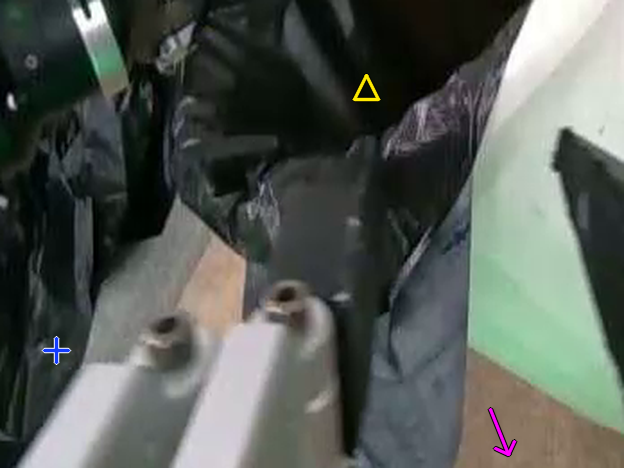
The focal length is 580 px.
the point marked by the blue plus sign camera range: 99.8 cm.
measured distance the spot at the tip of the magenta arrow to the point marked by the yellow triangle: 26.5 cm.
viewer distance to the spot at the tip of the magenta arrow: 45.9 cm.
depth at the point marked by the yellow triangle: 33.2 cm.
